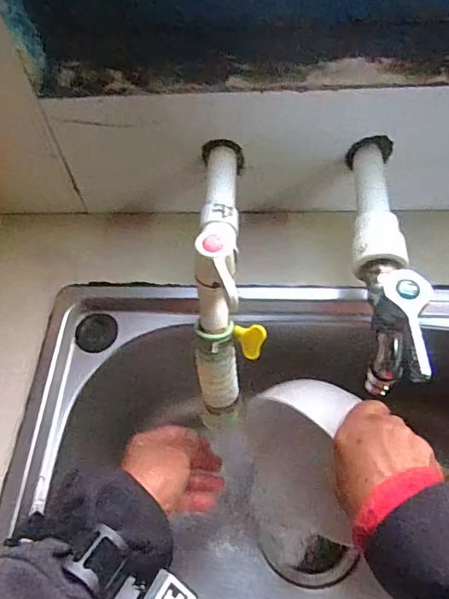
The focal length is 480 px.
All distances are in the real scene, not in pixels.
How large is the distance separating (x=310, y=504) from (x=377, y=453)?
0.548 feet

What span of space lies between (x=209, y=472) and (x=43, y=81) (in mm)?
358

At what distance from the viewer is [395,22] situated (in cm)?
34.8

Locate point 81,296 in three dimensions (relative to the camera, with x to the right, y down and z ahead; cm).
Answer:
(-13.4, -0.3, 45.2)

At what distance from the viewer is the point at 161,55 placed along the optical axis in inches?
14.64

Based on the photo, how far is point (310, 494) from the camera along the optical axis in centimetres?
46.8

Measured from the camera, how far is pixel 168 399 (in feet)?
1.633

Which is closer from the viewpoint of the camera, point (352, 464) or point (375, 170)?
point (352, 464)

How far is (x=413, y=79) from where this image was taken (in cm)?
36.8

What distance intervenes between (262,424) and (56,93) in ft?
1.174

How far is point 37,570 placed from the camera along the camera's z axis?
266 mm

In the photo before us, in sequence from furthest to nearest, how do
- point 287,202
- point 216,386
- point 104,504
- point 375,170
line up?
point 287,202
point 375,170
point 216,386
point 104,504

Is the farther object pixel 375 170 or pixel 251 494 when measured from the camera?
pixel 251 494

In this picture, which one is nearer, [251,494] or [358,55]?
[358,55]

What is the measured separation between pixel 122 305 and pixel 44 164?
6.74 inches

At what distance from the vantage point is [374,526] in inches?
11.66

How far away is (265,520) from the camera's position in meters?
0.484

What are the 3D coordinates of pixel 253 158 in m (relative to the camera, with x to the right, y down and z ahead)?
(0.028, -0.141, 0.478)

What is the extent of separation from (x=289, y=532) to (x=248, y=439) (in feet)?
0.312

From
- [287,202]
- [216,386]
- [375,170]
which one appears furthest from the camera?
[287,202]

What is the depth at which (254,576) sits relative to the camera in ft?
1.614

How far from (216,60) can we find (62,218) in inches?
9.20

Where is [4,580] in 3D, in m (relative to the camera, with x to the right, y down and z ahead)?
(-0.116, 0.149, 0.255)
